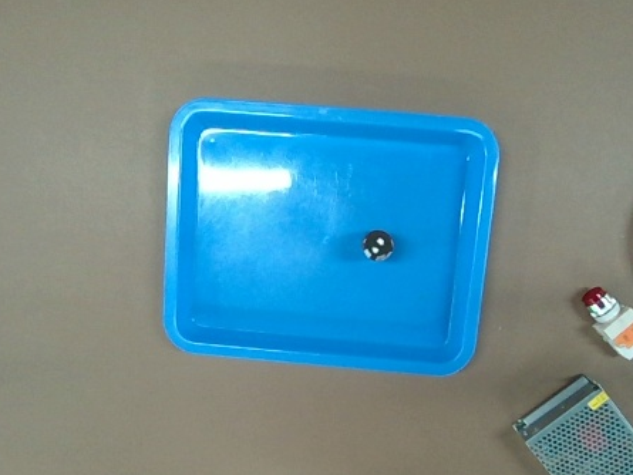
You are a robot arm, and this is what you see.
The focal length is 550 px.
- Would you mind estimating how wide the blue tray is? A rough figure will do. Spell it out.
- thirty-four centimetres
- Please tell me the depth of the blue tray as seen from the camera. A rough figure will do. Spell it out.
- fifty-nine centimetres
